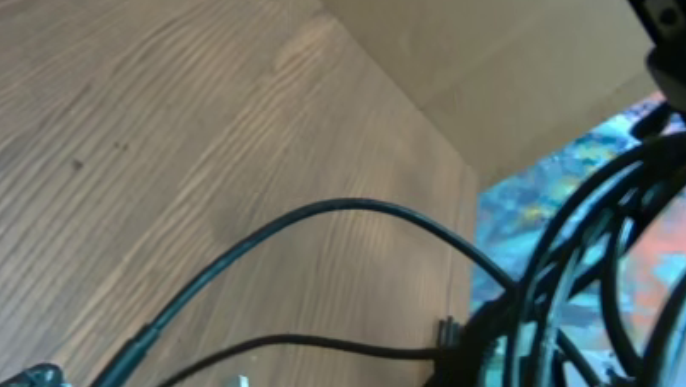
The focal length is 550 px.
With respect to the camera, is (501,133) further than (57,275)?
Yes

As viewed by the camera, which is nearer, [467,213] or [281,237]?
[281,237]

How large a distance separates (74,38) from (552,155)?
2.646ft

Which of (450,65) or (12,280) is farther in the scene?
(450,65)

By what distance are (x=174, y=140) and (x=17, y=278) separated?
0.209 meters

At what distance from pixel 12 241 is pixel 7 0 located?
23.1 cm

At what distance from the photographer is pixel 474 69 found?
3.094 feet

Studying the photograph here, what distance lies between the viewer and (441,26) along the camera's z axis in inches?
35.93

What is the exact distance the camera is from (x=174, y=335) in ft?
1.451

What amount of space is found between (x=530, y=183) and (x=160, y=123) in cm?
75.5

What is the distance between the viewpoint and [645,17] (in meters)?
0.200

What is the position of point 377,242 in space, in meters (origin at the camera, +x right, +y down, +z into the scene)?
(0.044, 0.063, 0.708)

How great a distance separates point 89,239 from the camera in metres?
0.431

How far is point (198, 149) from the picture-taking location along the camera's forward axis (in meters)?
0.563

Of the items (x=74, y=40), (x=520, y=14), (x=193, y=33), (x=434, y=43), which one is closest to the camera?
(x=74, y=40)

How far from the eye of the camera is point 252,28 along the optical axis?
2.436ft

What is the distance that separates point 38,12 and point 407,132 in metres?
0.579

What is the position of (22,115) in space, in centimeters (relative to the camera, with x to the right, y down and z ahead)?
(-25.6, -6.3, 44.2)

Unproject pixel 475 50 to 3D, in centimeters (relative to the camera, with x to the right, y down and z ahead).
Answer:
(22.2, -23.8, 92.3)

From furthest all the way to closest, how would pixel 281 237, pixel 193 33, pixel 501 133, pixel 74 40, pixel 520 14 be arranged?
1. pixel 501 133
2. pixel 520 14
3. pixel 193 33
4. pixel 281 237
5. pixel 74 40

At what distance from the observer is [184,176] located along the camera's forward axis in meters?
0.533

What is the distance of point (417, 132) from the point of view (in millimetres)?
957

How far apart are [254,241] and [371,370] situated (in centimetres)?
18.8
